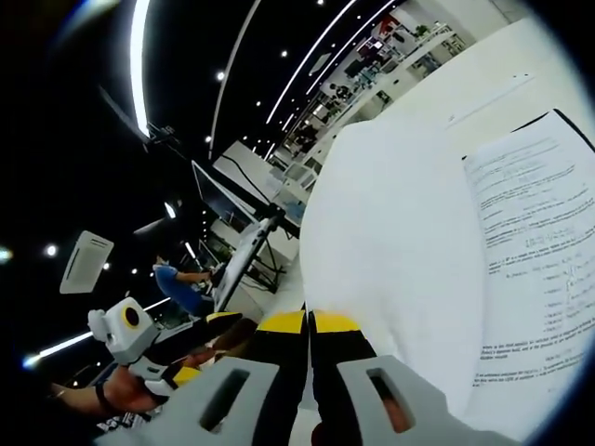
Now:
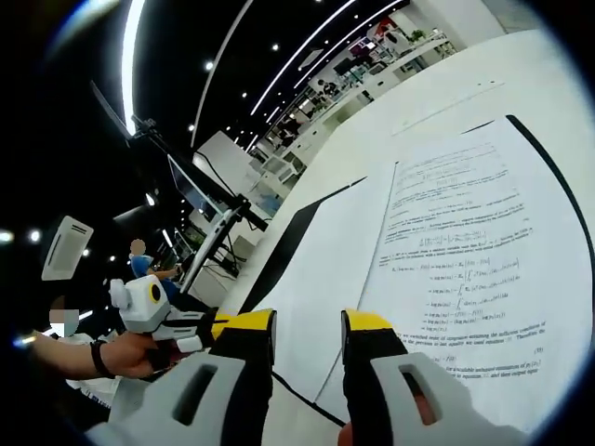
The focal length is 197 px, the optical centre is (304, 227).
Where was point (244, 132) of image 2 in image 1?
[261, 141]
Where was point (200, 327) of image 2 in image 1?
hidden
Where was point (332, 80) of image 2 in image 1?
[343, 83]
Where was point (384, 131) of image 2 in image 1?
[430, 126]
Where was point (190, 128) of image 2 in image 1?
[206, 140]
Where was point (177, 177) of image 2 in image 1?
[201, 186]
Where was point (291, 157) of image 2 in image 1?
[312, 163]
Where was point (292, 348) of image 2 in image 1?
hidden
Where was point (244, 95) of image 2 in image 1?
[258, 103]
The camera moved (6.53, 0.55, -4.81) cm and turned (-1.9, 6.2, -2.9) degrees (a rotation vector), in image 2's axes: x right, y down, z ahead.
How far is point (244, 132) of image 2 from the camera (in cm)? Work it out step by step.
In image 1: (261, 141)
Lens distortion: too large to triangulate
Depth by eye ≈ 499.0 cm
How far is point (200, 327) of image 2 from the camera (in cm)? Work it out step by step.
In image 1: hidden, so can't triangulate
Depth by eye ≈ 20.9 cm
